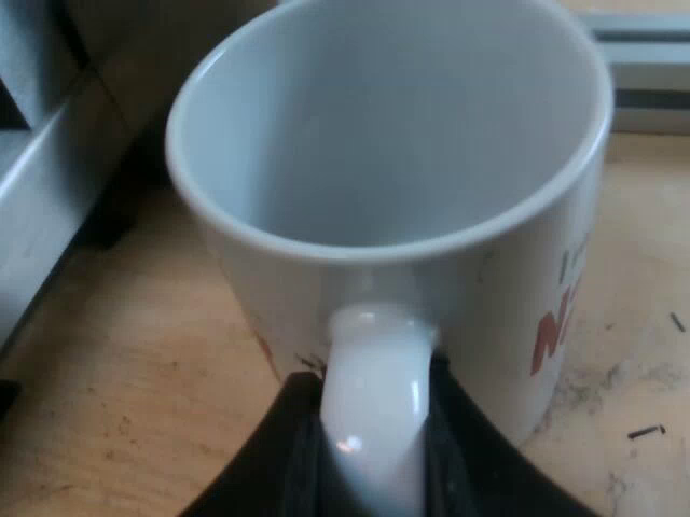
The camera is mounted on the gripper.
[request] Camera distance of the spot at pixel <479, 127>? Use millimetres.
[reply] 155 millimetres.
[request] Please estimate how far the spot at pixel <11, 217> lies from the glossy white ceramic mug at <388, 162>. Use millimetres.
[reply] 125 millimetres.
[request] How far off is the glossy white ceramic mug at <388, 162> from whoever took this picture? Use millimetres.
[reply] 171 millimetres.
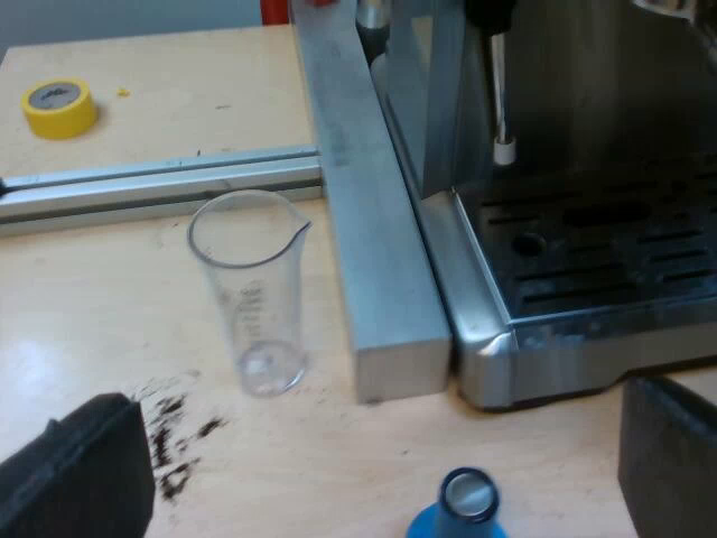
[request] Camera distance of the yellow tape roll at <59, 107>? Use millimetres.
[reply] 557 millimetres.
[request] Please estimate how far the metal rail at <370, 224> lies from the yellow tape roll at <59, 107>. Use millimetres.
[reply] 306 millimetres.
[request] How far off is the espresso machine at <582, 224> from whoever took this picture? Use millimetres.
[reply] 408 millimetres.
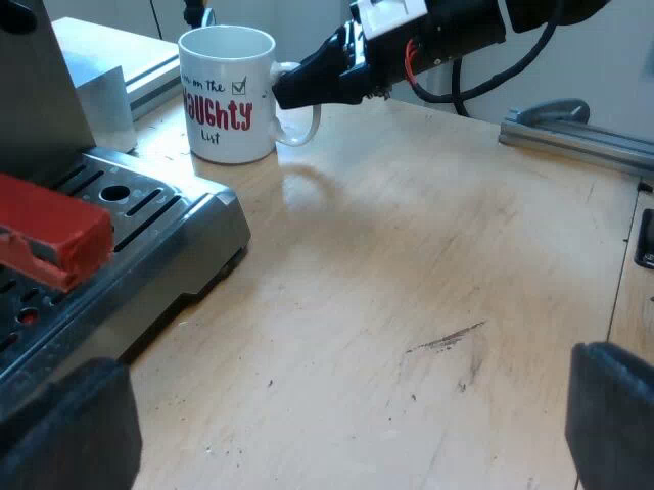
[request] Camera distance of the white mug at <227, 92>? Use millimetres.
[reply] 514 millimetres.
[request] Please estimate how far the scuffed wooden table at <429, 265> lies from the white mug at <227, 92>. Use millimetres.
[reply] 221 millimetres.
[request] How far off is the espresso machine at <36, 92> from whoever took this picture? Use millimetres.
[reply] 408 millimetres.
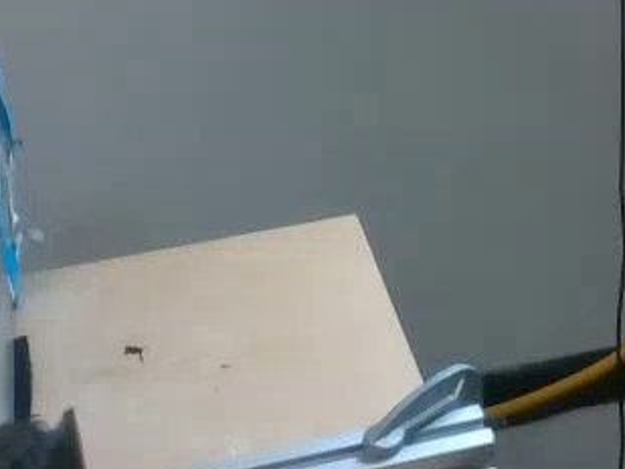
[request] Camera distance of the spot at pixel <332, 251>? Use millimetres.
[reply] 809 millimetres.
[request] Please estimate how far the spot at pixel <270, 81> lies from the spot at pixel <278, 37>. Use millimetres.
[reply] 52 millimetres.
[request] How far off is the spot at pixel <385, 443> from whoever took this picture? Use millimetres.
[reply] 615 millimetres.
